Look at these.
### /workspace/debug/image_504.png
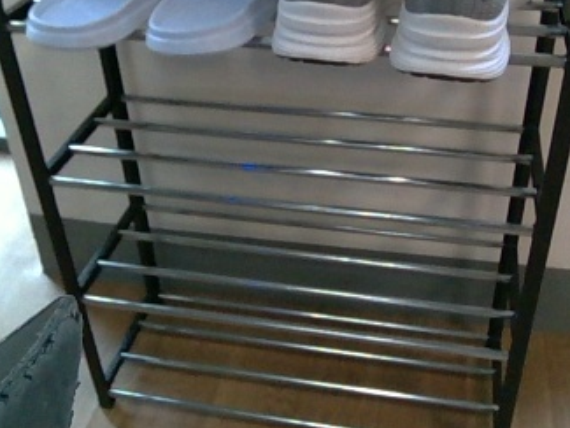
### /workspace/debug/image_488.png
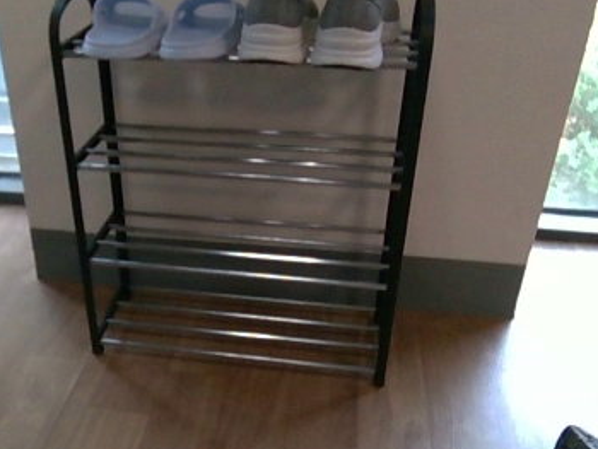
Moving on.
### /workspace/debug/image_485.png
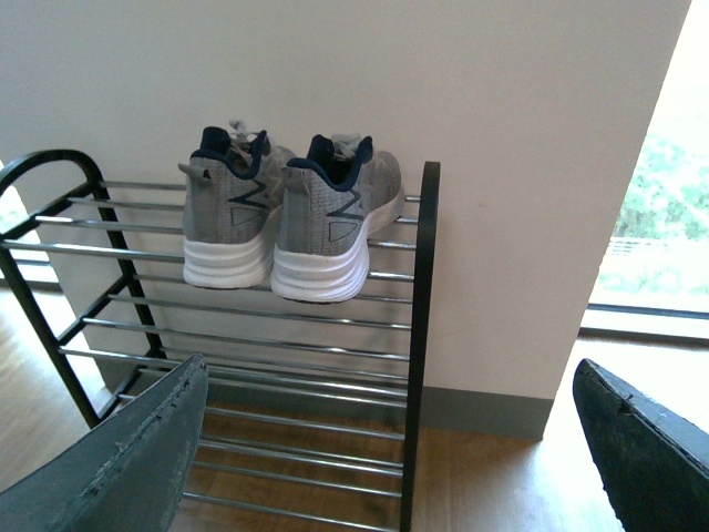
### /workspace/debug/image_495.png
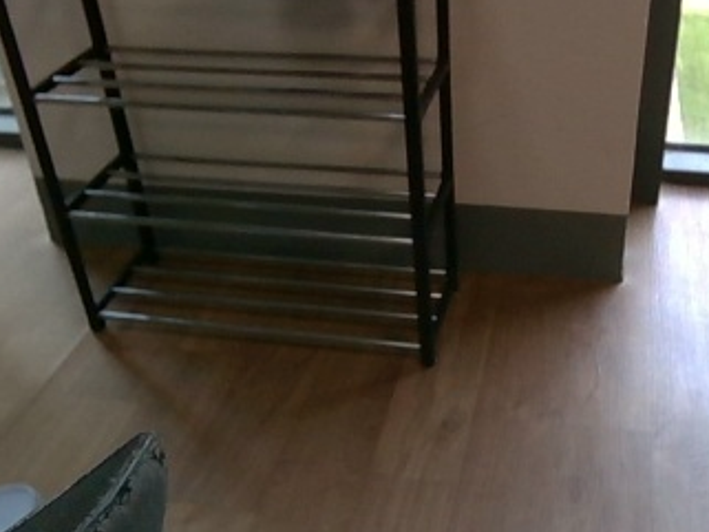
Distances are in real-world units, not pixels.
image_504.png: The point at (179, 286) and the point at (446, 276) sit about 37.2cm from each other.
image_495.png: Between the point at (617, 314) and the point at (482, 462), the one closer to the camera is the point at (482, 462).
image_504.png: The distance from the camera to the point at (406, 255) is 92.2cm.
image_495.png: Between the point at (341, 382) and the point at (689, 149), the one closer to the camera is the point at (341, 382).
